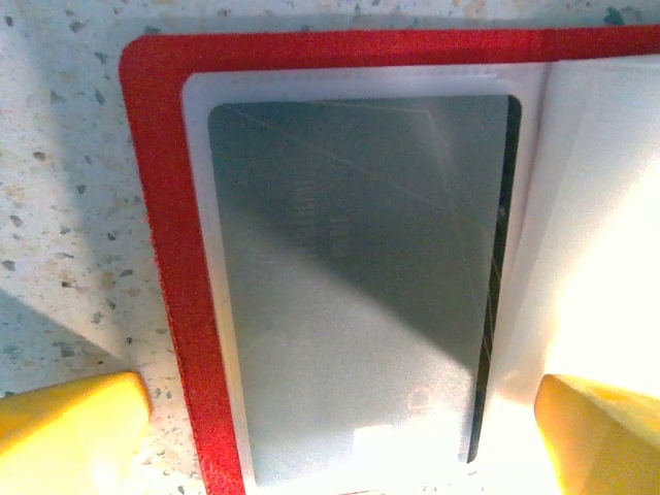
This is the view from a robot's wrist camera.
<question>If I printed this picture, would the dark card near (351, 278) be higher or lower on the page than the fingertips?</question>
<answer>higher</answer>
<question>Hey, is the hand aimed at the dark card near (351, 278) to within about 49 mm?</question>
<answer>yep</answer>
